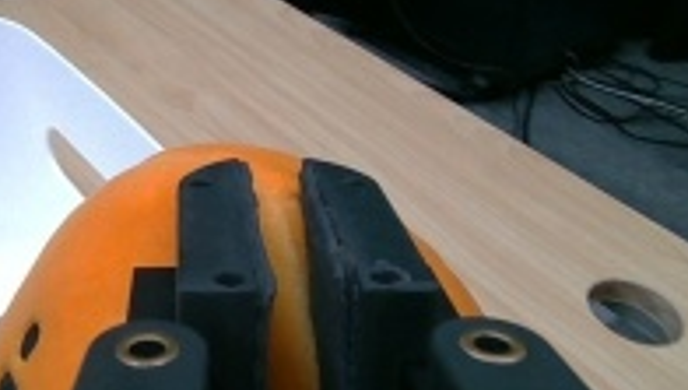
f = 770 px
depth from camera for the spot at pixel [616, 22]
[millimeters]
2127
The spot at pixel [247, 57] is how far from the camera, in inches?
24.7
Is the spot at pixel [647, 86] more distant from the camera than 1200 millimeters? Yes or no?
Yes
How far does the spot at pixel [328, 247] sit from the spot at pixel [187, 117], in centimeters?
47.1
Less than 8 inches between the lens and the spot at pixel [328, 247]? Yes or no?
Yes
